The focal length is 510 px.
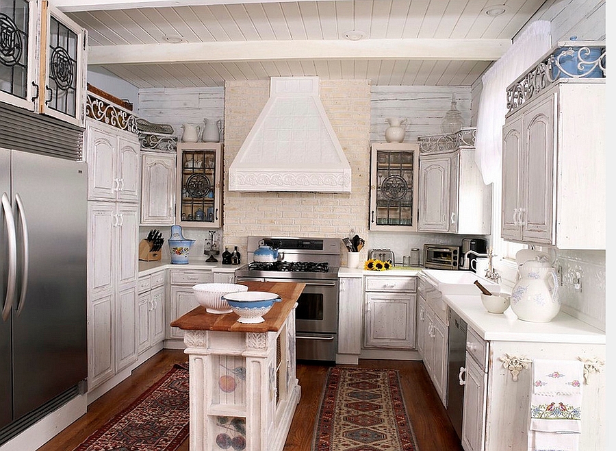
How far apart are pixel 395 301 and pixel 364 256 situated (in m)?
0.71

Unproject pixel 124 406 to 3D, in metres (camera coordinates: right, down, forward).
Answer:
(-1.40, 1.39, 3.91)

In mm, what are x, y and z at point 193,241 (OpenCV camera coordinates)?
(-1286, 180, 5711)

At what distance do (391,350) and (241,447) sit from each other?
2736 mm

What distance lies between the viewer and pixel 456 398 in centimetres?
325

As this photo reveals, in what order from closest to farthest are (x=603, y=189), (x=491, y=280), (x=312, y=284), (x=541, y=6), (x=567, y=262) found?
1. (x=603, y=189)
2. (x=567, y=262)
3. (x=541, y=6)
4. (x=491, y=280)
5. (x=312, y=284)

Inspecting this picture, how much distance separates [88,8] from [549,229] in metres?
3.15

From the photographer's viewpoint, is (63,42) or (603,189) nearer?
(603,189)

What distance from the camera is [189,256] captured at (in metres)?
6.13

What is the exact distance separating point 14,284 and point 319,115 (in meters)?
3.43

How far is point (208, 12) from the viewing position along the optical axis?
3.86 metres

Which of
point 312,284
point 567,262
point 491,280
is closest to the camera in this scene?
point 567,262

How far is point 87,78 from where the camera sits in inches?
204

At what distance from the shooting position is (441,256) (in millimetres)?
5309

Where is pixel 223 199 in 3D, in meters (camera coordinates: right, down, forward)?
(-0.97, -0.29, 5.85)

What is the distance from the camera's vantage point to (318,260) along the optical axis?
5.64 meters

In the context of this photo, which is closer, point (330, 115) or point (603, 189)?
point (603, 189)

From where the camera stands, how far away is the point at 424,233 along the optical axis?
19.0 feet

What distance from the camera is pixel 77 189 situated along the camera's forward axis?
3416 millimetres

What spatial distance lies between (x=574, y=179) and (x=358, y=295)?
9.62ft

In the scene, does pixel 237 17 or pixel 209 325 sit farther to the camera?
pixel 237 17

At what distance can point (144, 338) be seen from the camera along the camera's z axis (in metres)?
4.94

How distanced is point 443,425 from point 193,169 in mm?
3775
